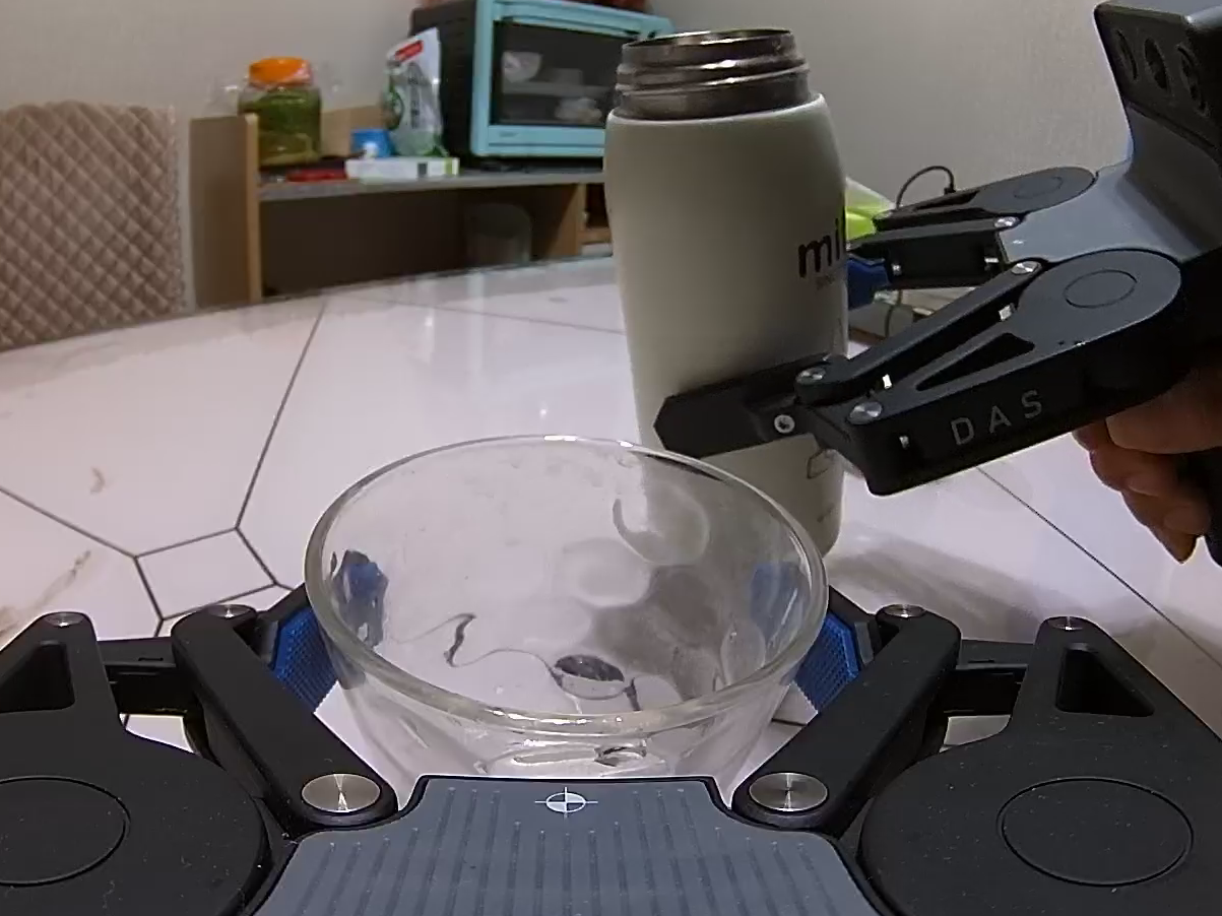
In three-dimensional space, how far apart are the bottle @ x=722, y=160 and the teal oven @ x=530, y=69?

1.220 m.

